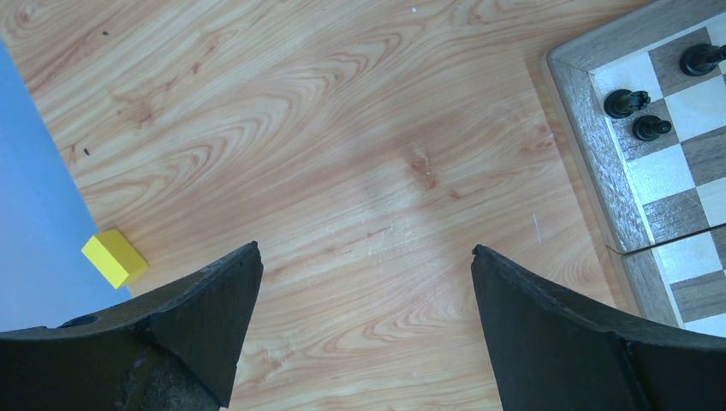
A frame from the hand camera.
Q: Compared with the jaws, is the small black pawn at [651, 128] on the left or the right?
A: Right.
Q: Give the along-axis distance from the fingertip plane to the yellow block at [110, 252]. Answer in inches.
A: The yellow block at [110, 252]: 4.0 in.
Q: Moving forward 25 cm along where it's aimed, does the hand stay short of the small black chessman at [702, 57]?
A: No.
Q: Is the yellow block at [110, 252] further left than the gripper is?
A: Yes.
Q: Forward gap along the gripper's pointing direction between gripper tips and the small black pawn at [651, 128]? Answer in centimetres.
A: 9.6 cm ahead.
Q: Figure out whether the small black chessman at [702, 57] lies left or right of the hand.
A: My answer: right.
